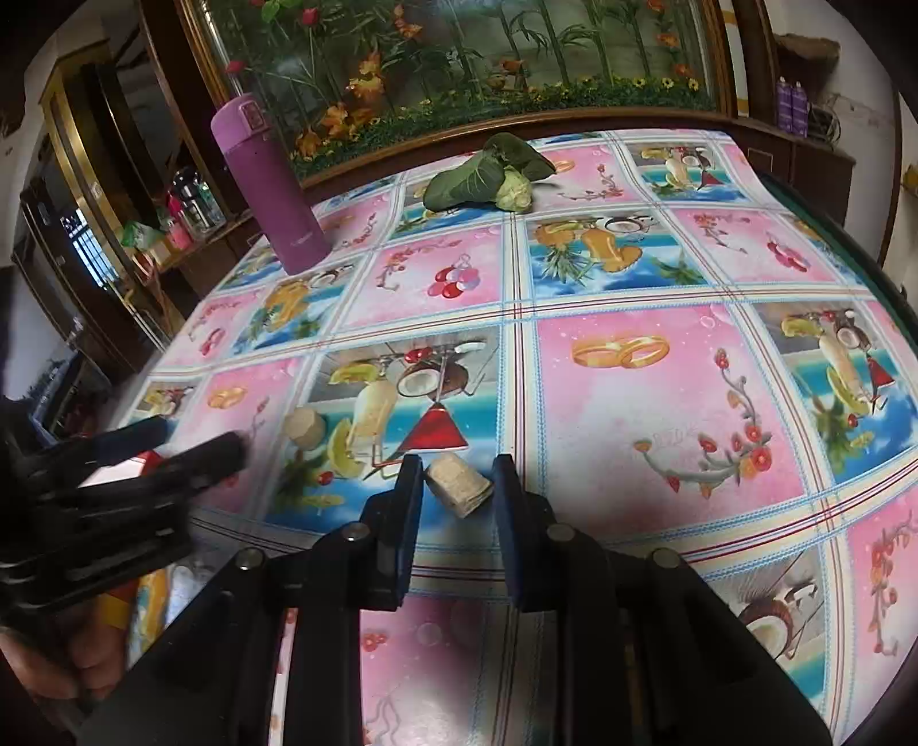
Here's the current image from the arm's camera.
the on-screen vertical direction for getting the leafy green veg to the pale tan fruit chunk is down
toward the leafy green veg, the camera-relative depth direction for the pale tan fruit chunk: farther
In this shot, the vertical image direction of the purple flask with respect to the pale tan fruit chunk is up.
